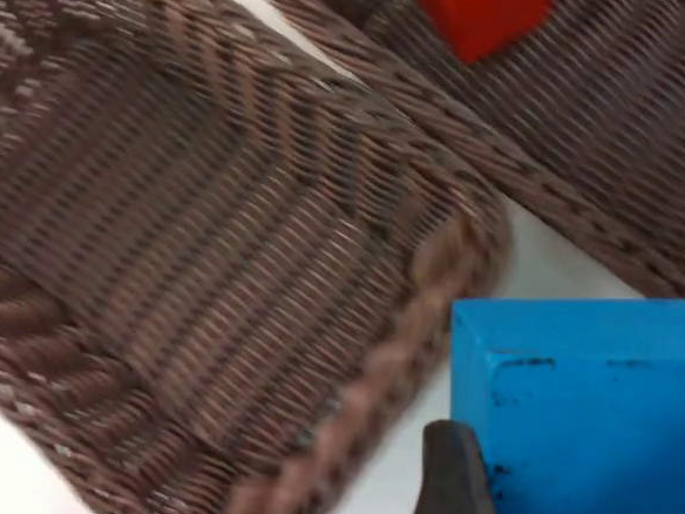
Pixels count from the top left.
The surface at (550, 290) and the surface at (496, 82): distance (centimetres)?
10.4 centimetres.

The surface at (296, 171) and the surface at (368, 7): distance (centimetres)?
9.5 centimetres.

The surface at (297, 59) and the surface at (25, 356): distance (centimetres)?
16.7 centimetres.

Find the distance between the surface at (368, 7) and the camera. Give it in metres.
0.370 metres.

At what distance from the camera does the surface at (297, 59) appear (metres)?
0.310 metres.

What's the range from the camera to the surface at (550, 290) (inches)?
12.9 inches.

